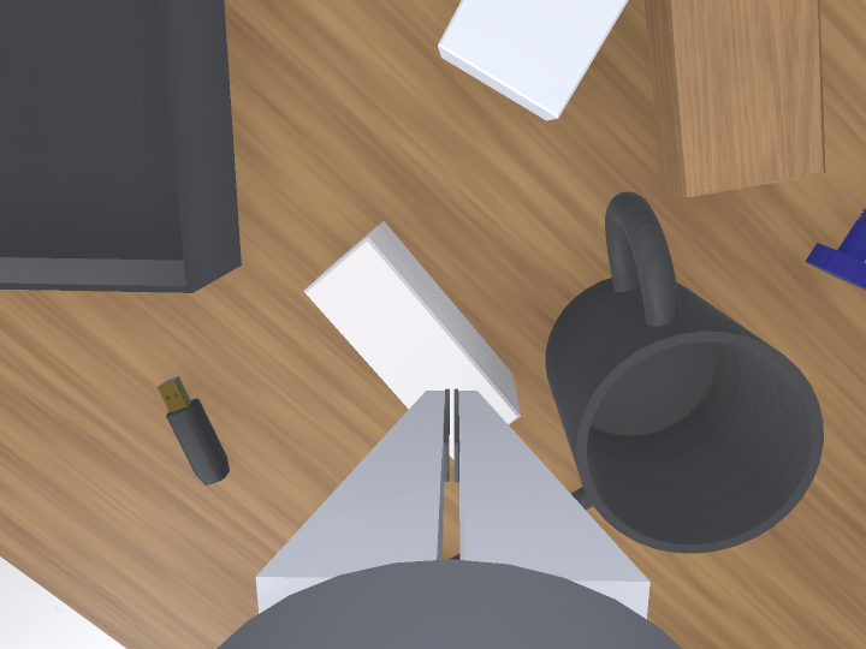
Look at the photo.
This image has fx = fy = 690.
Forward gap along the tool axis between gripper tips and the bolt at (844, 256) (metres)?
0.080 m.
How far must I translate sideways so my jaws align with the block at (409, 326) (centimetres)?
Left by 1.4 cm.
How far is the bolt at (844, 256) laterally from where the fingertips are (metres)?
Right by 0.137 m.
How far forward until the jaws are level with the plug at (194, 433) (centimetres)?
9.4 cm.
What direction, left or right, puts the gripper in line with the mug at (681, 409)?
Right.
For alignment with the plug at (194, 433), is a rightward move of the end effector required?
Nope.
